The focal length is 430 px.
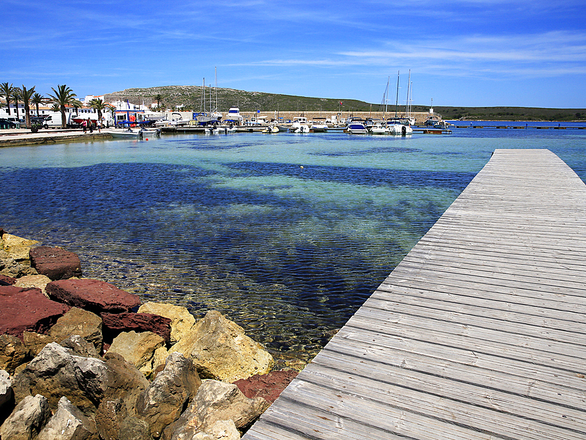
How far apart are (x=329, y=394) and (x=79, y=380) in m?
2.76

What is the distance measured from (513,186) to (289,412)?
12.9m

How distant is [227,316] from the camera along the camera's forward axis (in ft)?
25.0

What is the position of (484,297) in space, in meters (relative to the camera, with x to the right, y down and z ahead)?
(2.32, 0.94, 5.30)

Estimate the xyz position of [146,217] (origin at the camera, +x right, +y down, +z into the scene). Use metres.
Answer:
(-5.24, -0.10, 15.28)

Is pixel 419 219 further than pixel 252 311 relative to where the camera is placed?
Yes

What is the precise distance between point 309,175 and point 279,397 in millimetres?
24195

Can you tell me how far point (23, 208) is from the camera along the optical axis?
1707 cm

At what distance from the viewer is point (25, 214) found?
16043 mm

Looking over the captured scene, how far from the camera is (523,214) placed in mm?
9814

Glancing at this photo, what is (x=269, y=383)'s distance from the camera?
192 inches

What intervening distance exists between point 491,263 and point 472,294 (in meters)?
1.41

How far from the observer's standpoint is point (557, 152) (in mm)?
47056

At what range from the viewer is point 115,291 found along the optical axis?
7.44 meters

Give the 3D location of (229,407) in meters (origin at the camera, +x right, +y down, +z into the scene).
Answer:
(-0.60, 1.75, 4.03)

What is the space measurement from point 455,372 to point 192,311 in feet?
17.4

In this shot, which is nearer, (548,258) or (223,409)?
(223,409)

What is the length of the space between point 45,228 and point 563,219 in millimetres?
14585

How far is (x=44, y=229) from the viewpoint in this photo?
45.1 feet

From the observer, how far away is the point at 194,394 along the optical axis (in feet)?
15.5

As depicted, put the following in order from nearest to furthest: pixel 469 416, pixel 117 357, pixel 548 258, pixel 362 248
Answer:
pixel 469 416
pixel 117 357
pixel 548 258
pixel 362 248

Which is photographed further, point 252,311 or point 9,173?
point 9,173

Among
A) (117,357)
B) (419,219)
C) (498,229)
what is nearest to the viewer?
(117,357)
